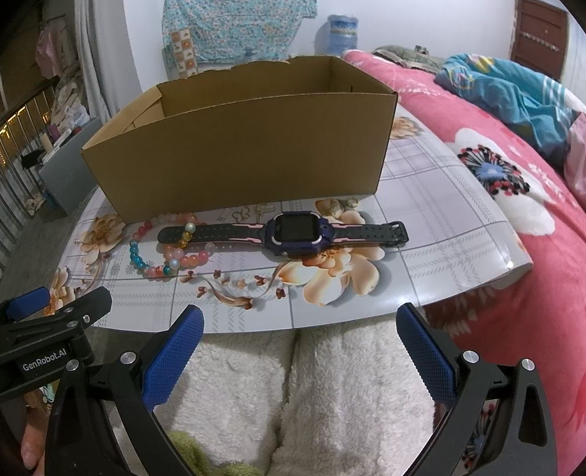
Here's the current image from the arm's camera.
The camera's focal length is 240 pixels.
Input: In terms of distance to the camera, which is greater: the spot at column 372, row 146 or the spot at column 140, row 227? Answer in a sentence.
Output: Comparing the spot at column 140, row 227 and the spot at column 372, row 146, the more distant object is the spot at column 140, row 227.
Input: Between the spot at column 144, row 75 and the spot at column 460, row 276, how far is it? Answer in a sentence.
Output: The segment joining the spot at column 460, row 276 and the spot at column 144, row 75 has a length of 2105 mm.
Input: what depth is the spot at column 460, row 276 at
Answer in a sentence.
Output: The spot at column 460, row 276 is at a depth of 164 mm.
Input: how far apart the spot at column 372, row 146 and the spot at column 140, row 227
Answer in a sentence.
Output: A straight line from the spot at column 372, row 146 to the spot at column 140, row 227 would be 252 mm long.
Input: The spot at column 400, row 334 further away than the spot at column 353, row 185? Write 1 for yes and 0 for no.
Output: 0
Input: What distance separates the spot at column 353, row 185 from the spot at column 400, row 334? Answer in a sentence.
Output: As the crow flies, the spot at column 353, row 185 to the spot at column 400, row 334 is 166 mm.
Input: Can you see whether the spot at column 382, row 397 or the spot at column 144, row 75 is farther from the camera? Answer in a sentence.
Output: Between the spot at column 382, row 397 and the spot at column 144, row 75, the more distant from the lens is the spot at column 144, row 75.
